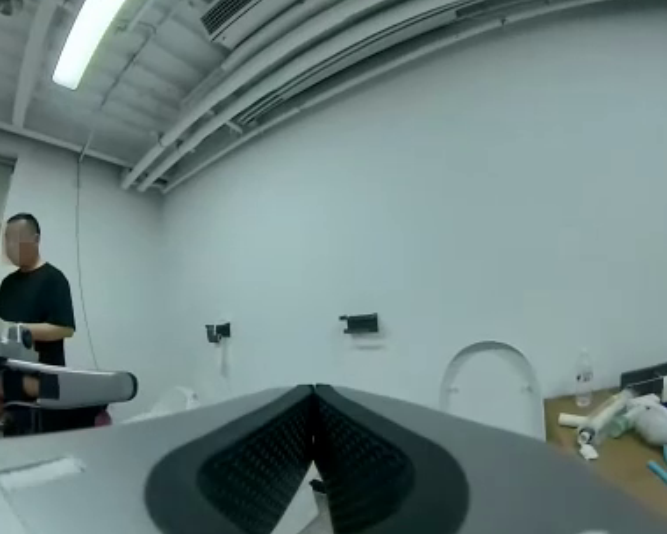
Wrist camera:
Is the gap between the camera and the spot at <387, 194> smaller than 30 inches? nope
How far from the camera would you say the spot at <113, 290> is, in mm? Somewhere near 2127 millimeters.
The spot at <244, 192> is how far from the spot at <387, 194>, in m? Looks like 1.163 meters.
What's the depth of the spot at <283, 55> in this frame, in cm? Estimated at 124.3 centimeters.
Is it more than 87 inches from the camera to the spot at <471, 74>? nope
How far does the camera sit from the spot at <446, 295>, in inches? That's 45.7 inches.
